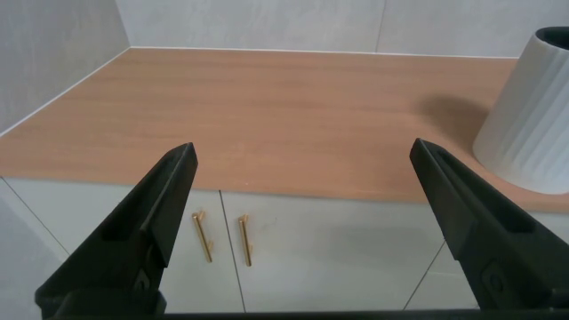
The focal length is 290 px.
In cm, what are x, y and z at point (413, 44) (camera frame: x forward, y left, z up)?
(82.7, -38.4, 34.9)

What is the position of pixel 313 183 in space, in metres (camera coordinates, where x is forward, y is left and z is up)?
(0.420, -0.046, -0.027)

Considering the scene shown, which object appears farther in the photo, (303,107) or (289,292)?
(289,292)

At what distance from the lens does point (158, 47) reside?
0.891m

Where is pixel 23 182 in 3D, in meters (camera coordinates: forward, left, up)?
(0.483, 0.438, -0.030)

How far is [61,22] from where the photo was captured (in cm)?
63.2

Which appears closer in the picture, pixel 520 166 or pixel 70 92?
pixel 520 166

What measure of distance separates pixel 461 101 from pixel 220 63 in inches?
23.84

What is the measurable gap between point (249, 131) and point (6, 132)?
457 millimetres

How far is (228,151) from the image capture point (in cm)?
47.8

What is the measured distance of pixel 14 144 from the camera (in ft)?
1.635

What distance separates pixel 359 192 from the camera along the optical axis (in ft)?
1.350

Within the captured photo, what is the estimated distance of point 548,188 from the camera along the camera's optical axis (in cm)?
40.3

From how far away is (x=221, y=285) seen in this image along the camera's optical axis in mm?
717

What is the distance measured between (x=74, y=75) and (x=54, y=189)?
337 mm

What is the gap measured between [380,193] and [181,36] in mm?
764

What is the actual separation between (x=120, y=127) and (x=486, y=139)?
0.631 m

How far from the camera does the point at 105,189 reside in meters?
0.469

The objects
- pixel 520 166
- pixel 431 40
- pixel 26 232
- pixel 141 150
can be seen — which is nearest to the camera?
pixel 520 166

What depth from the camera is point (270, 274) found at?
2.101 feet

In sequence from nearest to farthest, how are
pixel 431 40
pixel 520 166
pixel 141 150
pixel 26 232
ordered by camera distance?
pixel 520 166 < pixel 141 150 < pixel 26 232 < pixel 431 40

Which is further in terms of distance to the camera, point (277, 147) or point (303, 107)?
point (303, 107)

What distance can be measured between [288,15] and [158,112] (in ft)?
1.530
